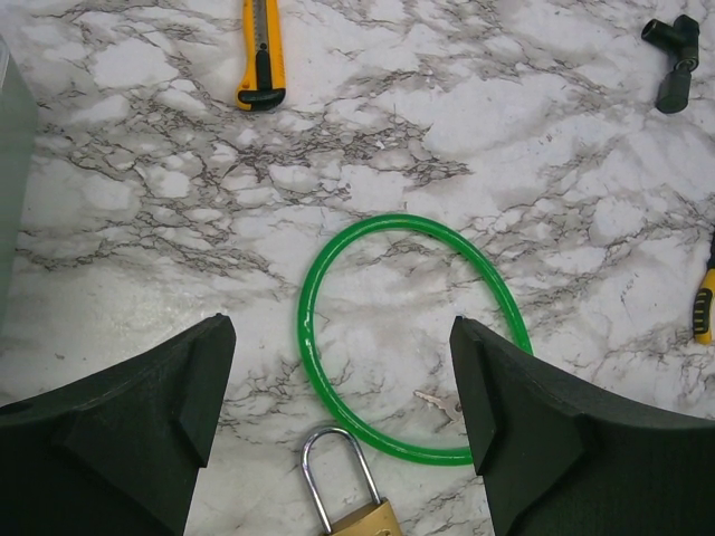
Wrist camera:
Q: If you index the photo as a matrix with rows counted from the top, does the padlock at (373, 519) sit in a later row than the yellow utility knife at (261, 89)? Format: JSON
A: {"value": "yes"}
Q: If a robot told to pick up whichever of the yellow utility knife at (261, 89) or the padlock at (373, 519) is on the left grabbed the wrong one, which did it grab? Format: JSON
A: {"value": "the padlock"}
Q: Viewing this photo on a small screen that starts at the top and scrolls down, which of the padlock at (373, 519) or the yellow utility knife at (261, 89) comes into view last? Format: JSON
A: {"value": "the padlock"}
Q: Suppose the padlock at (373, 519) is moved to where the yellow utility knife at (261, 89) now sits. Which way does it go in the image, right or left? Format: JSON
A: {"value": "left"}
